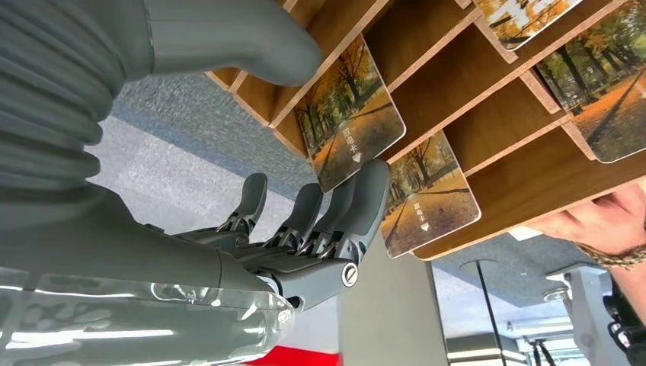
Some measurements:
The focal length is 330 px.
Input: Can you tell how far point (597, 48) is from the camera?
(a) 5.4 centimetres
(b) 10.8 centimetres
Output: (b) 10.8 centimetres
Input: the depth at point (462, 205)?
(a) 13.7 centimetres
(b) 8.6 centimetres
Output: (a) 13.7 centimetres
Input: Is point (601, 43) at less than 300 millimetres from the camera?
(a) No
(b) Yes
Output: (b) Yes
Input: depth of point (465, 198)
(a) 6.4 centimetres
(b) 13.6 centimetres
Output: (b) 13.6 centimetres
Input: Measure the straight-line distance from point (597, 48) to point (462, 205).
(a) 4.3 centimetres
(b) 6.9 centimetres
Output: (b) 6.9 centimetres
